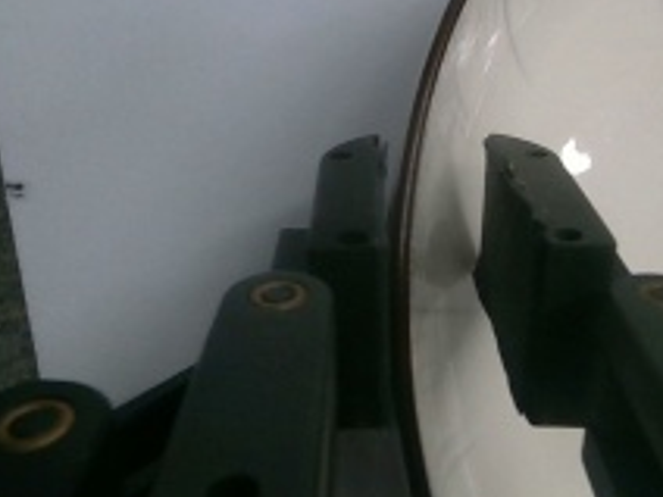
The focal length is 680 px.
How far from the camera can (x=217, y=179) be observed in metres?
0.115

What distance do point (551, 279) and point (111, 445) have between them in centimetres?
5.0

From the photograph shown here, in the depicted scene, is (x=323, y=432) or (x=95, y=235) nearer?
(x=323, y=432)

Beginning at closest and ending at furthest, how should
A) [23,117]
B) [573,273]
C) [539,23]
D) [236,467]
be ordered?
[236,467]
[573,273]
[23,117]
[539,23]

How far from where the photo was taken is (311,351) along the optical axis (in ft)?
0.226

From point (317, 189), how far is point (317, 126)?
2.9cm

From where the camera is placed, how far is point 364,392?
84 mm

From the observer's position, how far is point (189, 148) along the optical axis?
0.372 feet

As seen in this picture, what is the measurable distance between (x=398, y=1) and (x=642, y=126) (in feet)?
0.209

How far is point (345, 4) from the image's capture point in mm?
124

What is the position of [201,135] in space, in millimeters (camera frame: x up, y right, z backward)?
(19, -21, -114)

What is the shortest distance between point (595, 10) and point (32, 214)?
0.379ft

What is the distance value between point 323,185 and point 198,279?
0.031 metres

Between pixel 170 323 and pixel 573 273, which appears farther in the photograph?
pixel 170 323

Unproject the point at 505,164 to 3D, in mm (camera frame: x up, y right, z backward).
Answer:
(12, 25, -97)

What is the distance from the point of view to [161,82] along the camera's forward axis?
11.3cm

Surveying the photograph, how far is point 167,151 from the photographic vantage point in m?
0.112

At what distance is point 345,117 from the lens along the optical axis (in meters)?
0.123

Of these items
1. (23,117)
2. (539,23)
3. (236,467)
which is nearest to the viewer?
(236,467)

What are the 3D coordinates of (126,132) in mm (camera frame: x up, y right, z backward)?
(19, -32, -110)

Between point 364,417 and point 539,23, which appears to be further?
point 539,23

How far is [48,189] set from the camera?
0.349 feet
